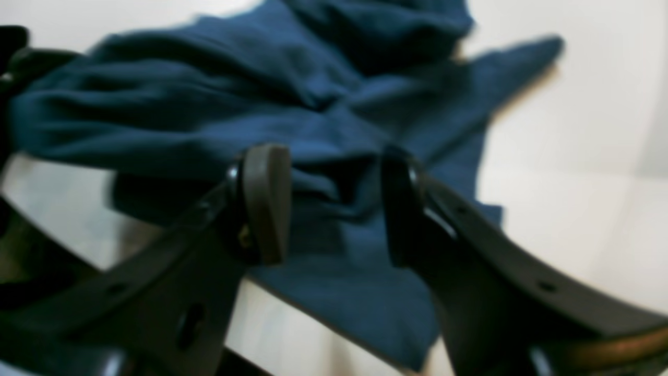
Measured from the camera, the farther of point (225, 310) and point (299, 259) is point (299, 259).
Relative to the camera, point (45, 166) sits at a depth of 217 millimetres.
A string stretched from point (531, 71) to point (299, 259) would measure 247 millimetres.
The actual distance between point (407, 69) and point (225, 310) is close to 204 millimetres.
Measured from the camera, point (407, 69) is 218 millimetres away.
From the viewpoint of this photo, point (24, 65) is 216 millimetres away.
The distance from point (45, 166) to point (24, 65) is 81 millimetres.
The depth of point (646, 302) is 216 millimetres.
